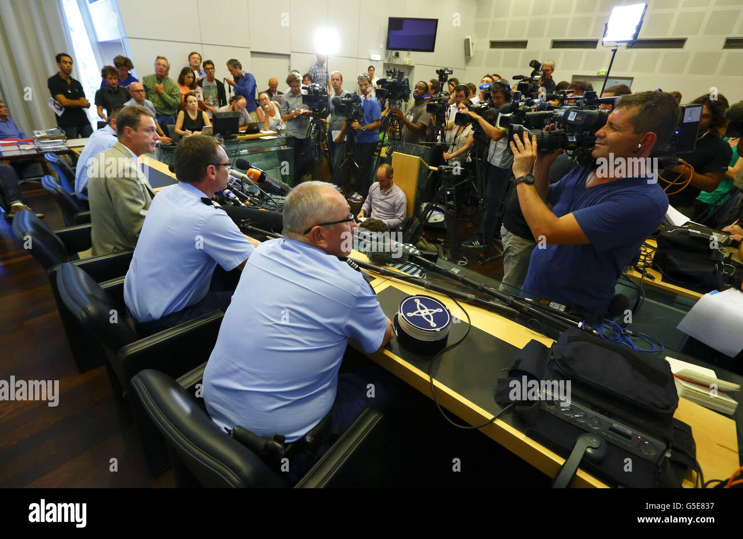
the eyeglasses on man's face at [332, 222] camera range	1.26 meters
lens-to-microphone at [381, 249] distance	1.81 meters
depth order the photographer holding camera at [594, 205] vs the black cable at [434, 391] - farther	The photographer holding camera
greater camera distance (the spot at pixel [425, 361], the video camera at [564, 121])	The video camera at [564, 121]
